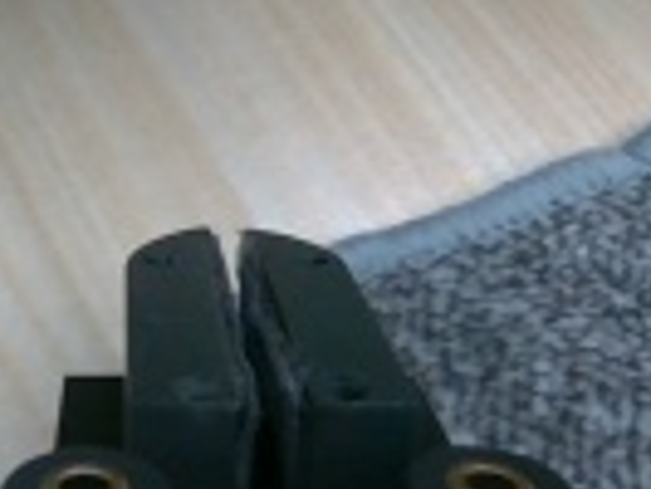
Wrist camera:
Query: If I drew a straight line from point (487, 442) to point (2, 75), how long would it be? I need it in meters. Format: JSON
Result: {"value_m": 0.07}
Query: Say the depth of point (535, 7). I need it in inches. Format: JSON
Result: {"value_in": 6}
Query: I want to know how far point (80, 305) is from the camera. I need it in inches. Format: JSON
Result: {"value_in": 5}
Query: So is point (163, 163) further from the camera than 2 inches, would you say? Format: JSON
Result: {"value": true}
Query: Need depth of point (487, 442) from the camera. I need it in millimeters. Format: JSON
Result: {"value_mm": 123}
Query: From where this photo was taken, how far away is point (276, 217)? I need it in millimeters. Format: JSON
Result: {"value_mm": 131}
